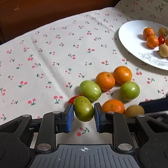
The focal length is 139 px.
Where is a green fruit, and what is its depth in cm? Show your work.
Position in the image: (83, 108)
Edges: (78, 96), (88, 121)
Size in the image = √((88 − 78)² + (121 − 96)²) = 27 px
Real size ≈ 3.1 cm
Distance = focal length × real size ÷ size in the image = 139 × 3.1 ÷ 27 = 16.0 cm
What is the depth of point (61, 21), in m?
0.369
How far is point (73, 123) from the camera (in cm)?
18.4
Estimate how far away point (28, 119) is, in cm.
9.1
